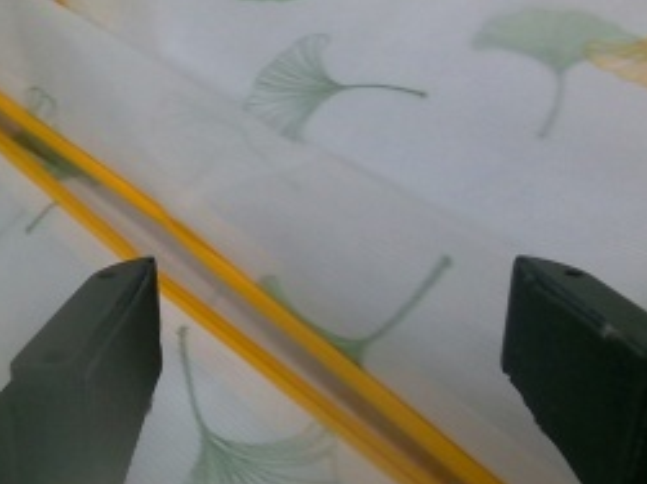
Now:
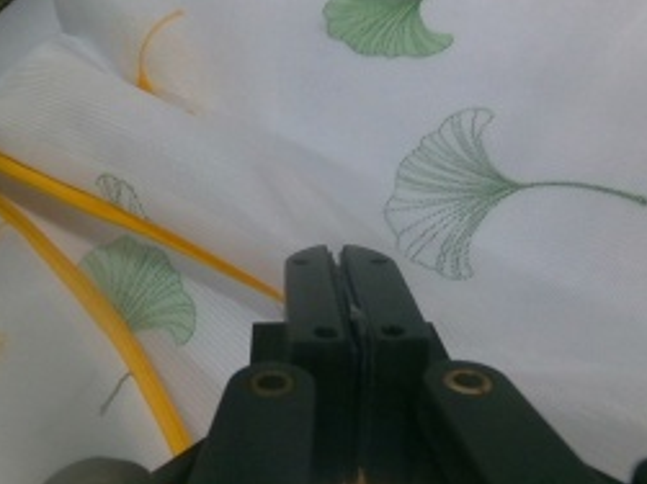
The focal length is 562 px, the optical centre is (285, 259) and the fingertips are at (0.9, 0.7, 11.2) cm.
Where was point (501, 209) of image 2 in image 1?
[329, 103]
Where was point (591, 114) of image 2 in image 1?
[398, 40]
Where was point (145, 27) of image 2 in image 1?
out of view
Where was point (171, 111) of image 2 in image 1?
[82, 25]
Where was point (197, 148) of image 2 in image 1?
[102, 57]
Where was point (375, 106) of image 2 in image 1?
[245, 34]
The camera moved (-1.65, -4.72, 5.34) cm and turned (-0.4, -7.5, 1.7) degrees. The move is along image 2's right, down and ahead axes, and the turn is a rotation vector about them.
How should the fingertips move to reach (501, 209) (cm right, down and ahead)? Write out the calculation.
Same point in image 1: (329, 103)
Lens distortion: small
Without the rotation = (329, 103) rotated by (0.4, 7.5, -1.7) degrees = (400, 93)
Disparity in y = 93 - 209 = -116 px
Pixels from centre = 93 - 259 = -166 px
Depth = (focal length * move down - pixels from centre * move ahead) / disparity = (562 * (-4.72) - (-166) * 5.34) / (-116) = (-2652.64 - (-886.44)) / (-116) = -1766.2 / (-116) = 15.2 cm
Right of the camera = (x - centre x) * depth / focal length = (501 - 285) * 15.2 / 562 = 5.8 cm
Down from the camera = (y - centre y) * depth / focal length = (209 - 259) * 15.2 / 562 = -1.4 cm
Offset = (right, down, depth) - fingertips = (5.8, -1.4, 15.2) - (0.9, 0.7, 11.2) = (4.9, -2.1, 4.0) cm
If I closed now, would that point be between the fingertips? no
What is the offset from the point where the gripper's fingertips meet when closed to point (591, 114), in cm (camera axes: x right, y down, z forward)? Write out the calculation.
Same point in image 1: (398, 40)
Lens distortion: small
Without the rotation = (398, 40) rotated by (0.4, 7.5, -1.7) degrees = (471, 23)
Disparity in x = 471 - 591 = -120 px
Pixels from centre = 471 - 285 = 186 px
Depth = (focal length * move right - pixels from centre * move ahead) / disparity = (562 * (-1.65) - 186 * 5.34) / (-120) = (-927.3 - 993.24) / (-120) = -1920.54 / (-120) = 16.0 cm
Right of the camera = (x - centre x) * depth / focal length = (591 - 285) * 16.0 / 562 = 8.7 cm
Down from the camera = (y - centre y) * depth / focal length = (114 - 259) * 16.0 / 562 = -4.1 cm
Offset = (right, down, depth) - fingertips = (8.7, -4.1, 16.0) - (0.9, 0.7, 11.2) = (7.8, -4.8, 4.8) cm
If I closed now, would that point be between the fingertips? no
